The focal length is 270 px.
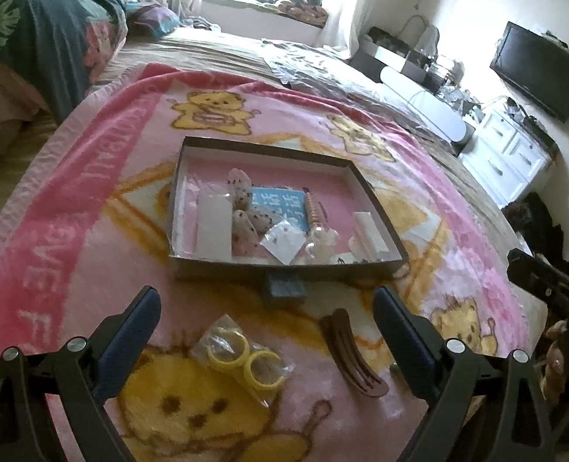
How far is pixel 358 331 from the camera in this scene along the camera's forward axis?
28.3 centimetres

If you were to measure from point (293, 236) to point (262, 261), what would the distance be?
5.7 centimetres

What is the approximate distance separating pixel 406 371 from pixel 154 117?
54.1 cm

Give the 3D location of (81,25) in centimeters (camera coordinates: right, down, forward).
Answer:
(-35.3, -36.1, 26.3)

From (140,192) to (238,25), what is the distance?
8.863ft

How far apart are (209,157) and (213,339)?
0.284 meters

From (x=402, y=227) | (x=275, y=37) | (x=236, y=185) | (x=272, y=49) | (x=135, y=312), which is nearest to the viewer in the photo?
(x=135, y=312)

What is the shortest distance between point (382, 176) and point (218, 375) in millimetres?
516

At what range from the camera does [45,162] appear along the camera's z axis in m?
0.275

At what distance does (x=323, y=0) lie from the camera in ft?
7.194

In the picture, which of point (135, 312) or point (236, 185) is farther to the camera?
point (236, 185)

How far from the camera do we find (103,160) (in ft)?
1.093

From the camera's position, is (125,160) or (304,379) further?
(125,160)

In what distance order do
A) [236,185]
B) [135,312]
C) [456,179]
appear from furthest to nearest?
[456,179]
[236,185]
[135,312]

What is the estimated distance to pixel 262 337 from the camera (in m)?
0.243

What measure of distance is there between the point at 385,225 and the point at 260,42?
4.736ft

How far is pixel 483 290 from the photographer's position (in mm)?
421

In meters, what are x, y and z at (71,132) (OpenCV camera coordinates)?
(-0.355, -0.162, 0.324)

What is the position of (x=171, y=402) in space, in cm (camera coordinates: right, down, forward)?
(-8.8, 14.2, 17.3)

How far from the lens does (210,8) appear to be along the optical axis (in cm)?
188.8

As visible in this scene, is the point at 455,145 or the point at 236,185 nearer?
the point at 236,185

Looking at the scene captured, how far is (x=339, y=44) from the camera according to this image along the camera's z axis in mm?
2303

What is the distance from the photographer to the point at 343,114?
74.8 cm
